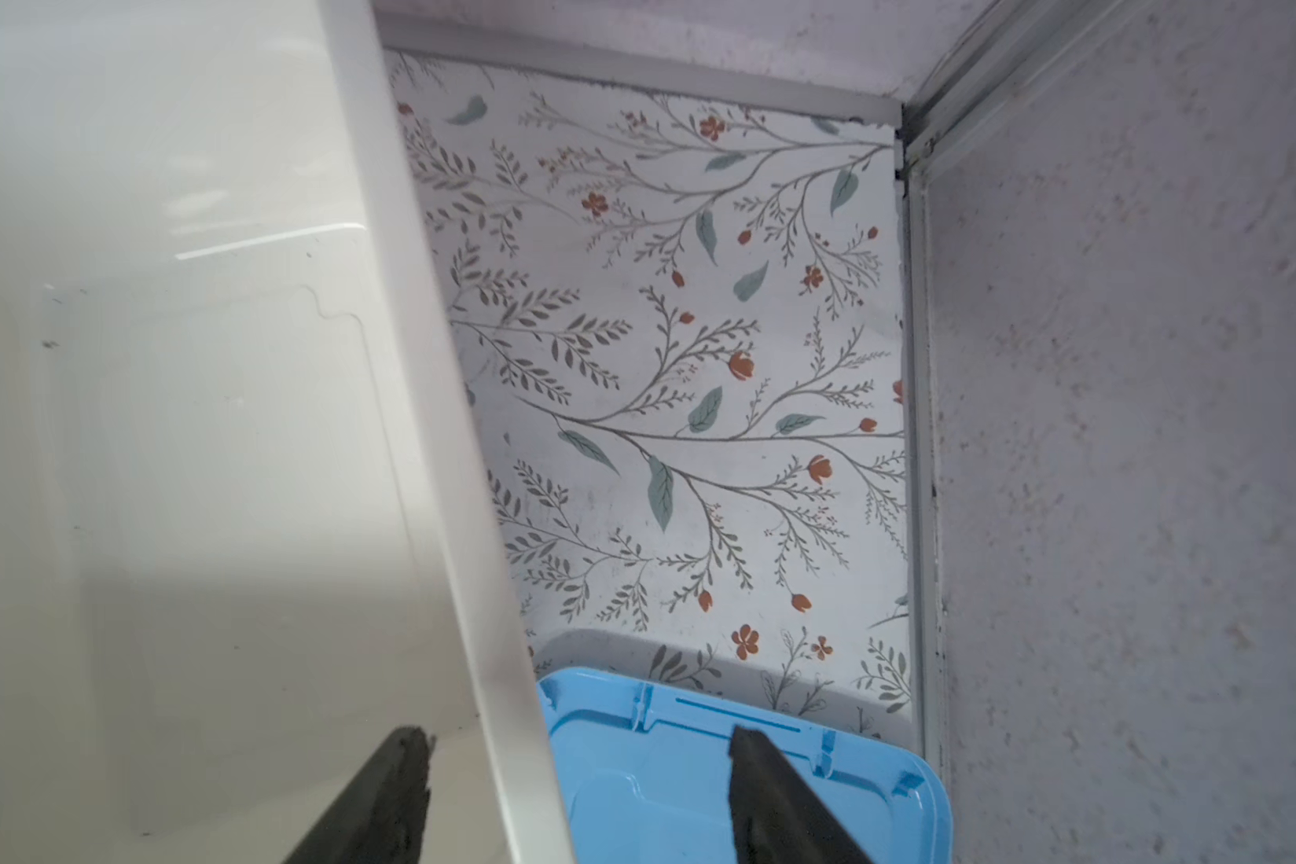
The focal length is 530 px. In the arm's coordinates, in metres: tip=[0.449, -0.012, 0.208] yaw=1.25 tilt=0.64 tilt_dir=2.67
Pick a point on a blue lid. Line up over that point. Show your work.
Blue lid: at (638, 735)
Where the gripper would land: (559, 716)
Error right in the image: about 0.057 m
Error up in the image: about -0.056 m
Image right, in the arm's axes = (cos(yaw), sin(yaw)) = (cos(1.25), sin(1.25)) = (0.315, 0.949)
Image up, in the arm's axes = (-sin(yaw), cos(yaw)) = (-0.949, 0.315)
Move = error right * image right + error up * image up = 0.057 * (0.315, 0.949) + (-0.056) * (-0.949, 0.315) = (0.071, 0.036) m
Target = tip + move = (0.449, -0.012) + (0.071, 0.036) = (0.520, 0.024) m
Length of the move = sqrt(0.071^2 + 0.036^2) = 0.080 m
Already lined up (within 0.02 m)? 0.080 >= 0.02, so no
